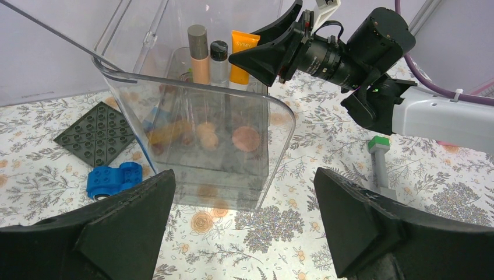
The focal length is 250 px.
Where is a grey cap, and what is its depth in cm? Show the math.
Pixel: (196, 31)
Edges: (196, 24), (199, 58)
Span in pixels = sqrt((199 - 196)**2 + (58 - 24)**2) = 34 px
Physical span ~ 5.2 cm
Distance from the camera = focal length * physical span / span in pixels = 250 * 5.2 / 34 = 38.2 cm
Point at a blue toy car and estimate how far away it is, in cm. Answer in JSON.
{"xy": [110, 180], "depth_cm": 44.9}
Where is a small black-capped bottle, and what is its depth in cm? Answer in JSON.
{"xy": [218, 48], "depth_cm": 41.5}
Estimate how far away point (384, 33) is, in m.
0.299
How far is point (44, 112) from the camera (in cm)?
55.4
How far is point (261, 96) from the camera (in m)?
0.202
